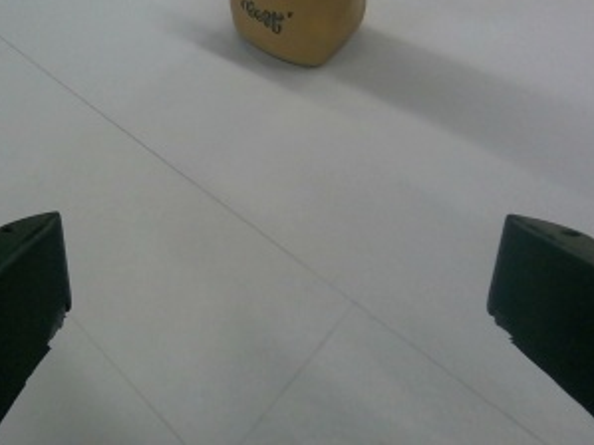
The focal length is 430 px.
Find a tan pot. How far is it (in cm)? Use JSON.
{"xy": [295, 4], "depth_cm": 23.4}
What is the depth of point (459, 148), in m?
0.228
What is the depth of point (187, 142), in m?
0.254
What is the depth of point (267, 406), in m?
0.177
